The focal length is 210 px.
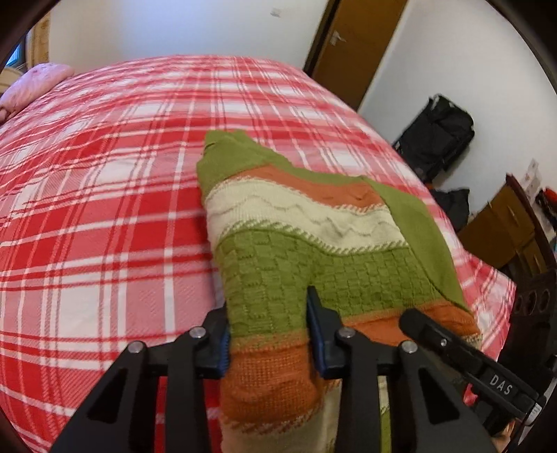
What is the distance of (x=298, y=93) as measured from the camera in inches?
19.09

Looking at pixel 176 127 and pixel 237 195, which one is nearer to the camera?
pixel 237 195

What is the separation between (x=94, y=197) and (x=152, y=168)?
76 mm

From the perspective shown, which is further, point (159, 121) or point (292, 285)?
point (159, 121)

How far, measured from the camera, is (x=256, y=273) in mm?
88

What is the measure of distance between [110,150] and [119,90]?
1.137 feet

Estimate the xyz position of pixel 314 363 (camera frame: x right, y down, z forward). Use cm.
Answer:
(1.7, 5.0, 7.3)

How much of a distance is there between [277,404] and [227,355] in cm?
2.7

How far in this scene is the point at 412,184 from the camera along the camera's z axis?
33.4cm

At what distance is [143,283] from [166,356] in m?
0.095

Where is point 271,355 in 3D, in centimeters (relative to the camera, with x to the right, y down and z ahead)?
(0.0, 4.4, 7.2)

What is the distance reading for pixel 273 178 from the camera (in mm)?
134

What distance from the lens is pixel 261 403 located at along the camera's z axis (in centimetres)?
6.2

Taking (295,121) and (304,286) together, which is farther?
(295,121)

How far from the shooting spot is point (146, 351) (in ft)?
0.199

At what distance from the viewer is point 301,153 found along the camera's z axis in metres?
0.287

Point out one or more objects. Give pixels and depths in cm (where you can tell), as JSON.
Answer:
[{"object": "red plaid bed", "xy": [104, 209], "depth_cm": 16.3}, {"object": "brown door", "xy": [355, 45]}, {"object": "pink pillow", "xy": [31, 84]}, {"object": "black bag", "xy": [439, 136], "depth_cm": 118.3}, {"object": "knitted sweater", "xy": [313, 223], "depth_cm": 12.4}, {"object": "wooden cabinet", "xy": [505, 223]}]

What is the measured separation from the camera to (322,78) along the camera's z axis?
1698mm
